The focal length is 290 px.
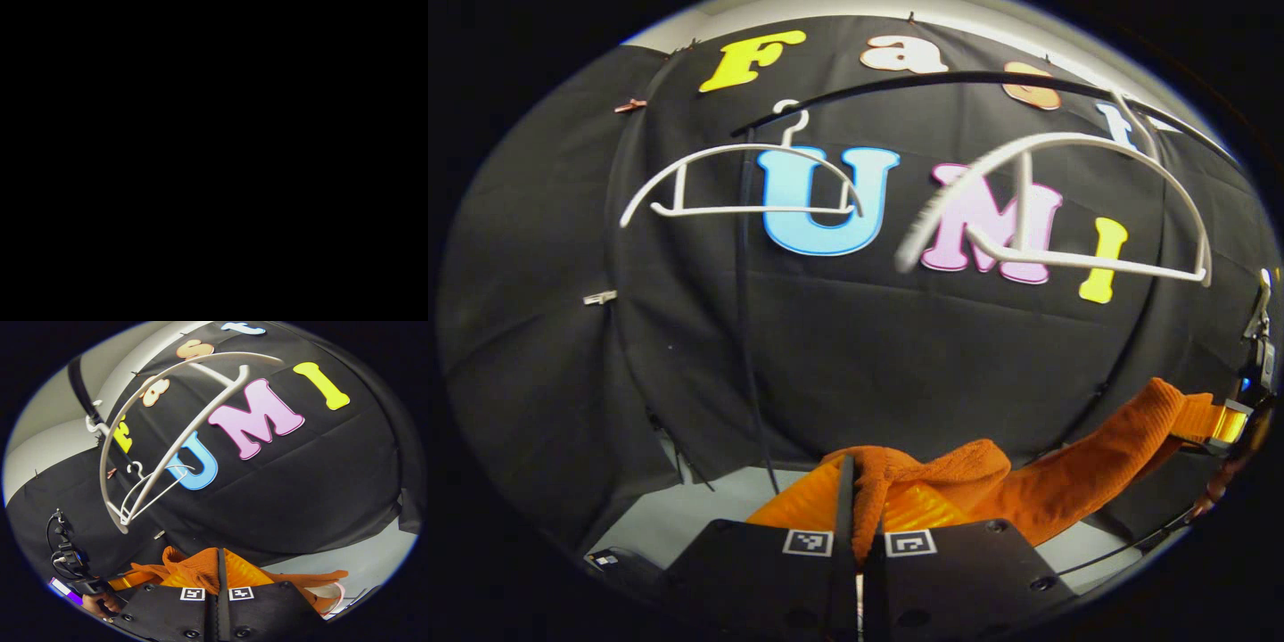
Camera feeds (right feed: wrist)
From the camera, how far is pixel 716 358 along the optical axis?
0.790m

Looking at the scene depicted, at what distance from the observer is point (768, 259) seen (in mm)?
639

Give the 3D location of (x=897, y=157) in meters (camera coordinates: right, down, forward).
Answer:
(0.091, -0.421, 0.546)

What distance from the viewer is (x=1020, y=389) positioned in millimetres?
752

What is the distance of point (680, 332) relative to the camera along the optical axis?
0.729 metres

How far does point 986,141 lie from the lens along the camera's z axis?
0.543 metres

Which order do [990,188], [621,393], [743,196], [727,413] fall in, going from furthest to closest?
[727,413] > [621,393] > [990,188] > [743,196]

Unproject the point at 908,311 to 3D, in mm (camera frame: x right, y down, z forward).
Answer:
(125, -26, 671)

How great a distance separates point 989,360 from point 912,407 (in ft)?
0.893

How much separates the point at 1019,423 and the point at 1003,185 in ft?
2.793

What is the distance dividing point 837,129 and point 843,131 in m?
0.019

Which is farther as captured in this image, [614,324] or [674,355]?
[674,355]

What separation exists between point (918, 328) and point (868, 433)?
441 millimetres

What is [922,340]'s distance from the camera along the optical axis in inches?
27.59

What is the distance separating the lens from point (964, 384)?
29.54 inches

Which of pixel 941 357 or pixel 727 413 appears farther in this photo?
pixel 727 413

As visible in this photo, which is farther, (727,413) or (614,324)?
(727,413)

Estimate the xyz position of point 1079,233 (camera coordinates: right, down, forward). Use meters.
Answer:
(0.605, -0.276, 0.564)

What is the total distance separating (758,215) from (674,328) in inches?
17.81

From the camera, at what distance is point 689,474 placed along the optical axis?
96.7 centimetres

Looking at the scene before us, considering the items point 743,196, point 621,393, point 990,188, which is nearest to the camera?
point 743,196

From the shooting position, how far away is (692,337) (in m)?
0.746

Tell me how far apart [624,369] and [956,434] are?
1110 mm
